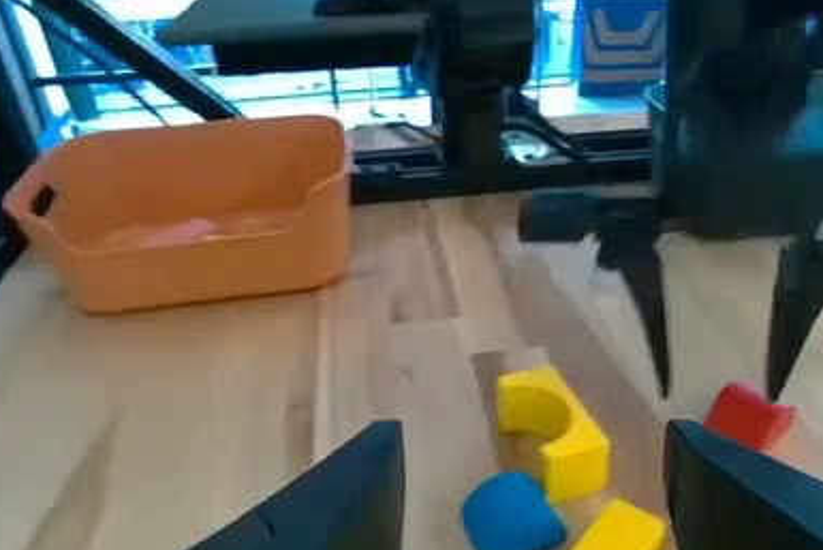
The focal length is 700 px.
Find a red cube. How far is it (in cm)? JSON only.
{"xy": [749, 414], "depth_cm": 33.6}
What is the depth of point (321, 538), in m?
0.068
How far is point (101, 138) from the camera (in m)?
0.486
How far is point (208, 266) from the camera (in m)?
0.436
